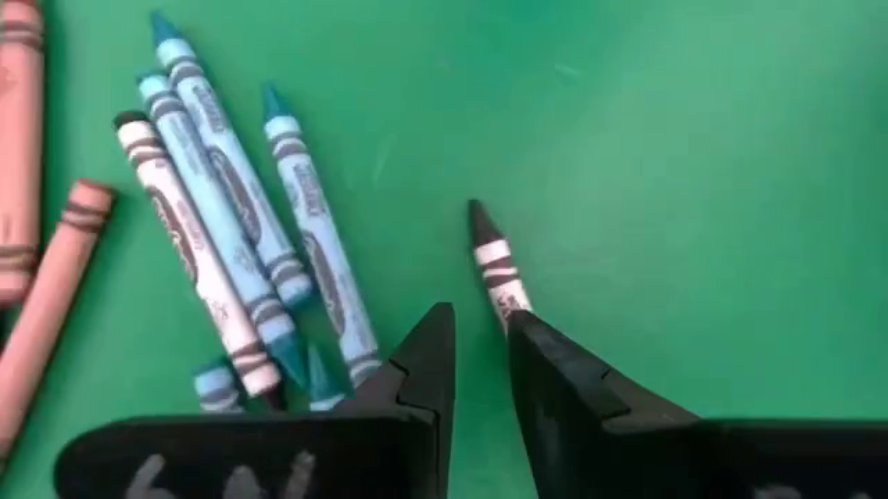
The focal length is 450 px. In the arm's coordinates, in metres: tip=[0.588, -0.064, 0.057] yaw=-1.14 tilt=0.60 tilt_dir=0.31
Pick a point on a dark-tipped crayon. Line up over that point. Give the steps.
Dark-tipped crayon: pixel (494, 264)
Spot straight below the gripper: (484, 331)
Gap right in the picture ≈ 0.002 m
Gap up in the picture ≈ 0.017 m
Picture right, in the arm's axes = (cos(yaw), sin(yaw)) = (cos(-1.14), sin(-1.14)) = (0.418, -0.909)
Picture up, in the arm's axes = (-sin(yaw), cos(yaw)) = (0.909, 0.418)
Move = gap right * picture right + gap up * picture up = 0.002 * (0.418, -0.909) + 0.017 * (0.909, 0.418) = (0.016, 0.005) m
New position = tip + move = (0.588, -0.064) + (0.016, 0.005) = (0.604, -0.059) m
Length of the move = sqrt(0.016^2 + 0.005^2) = 0.017 m
Lined up before the move (within 0.02 m)? 0.017 < 0.02, so yes
